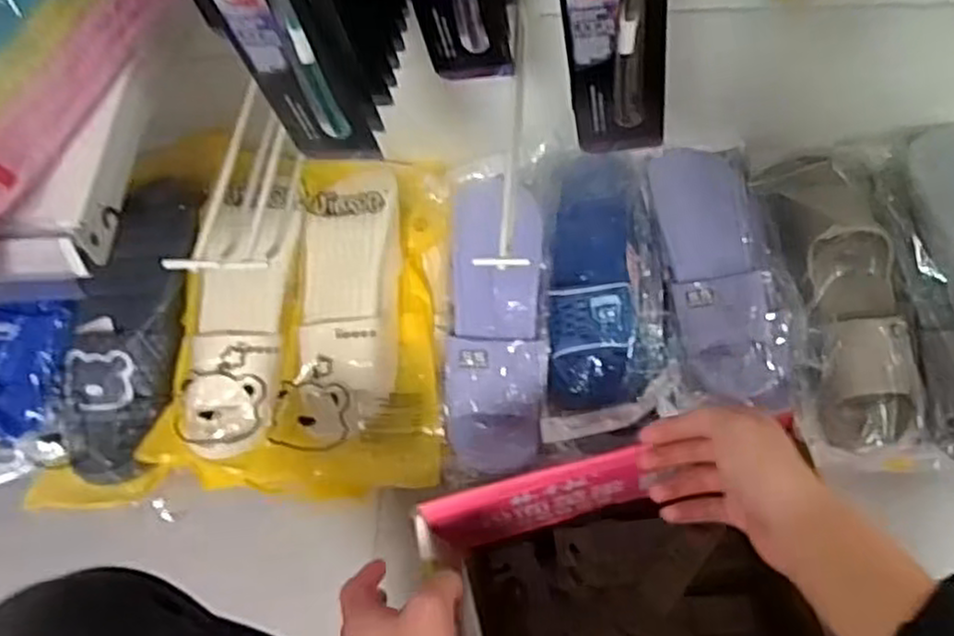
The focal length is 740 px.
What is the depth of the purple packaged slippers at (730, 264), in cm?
87.0
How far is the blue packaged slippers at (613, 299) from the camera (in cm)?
84.4
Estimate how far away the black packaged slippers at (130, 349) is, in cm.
81.8
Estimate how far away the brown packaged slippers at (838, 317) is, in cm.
86.0
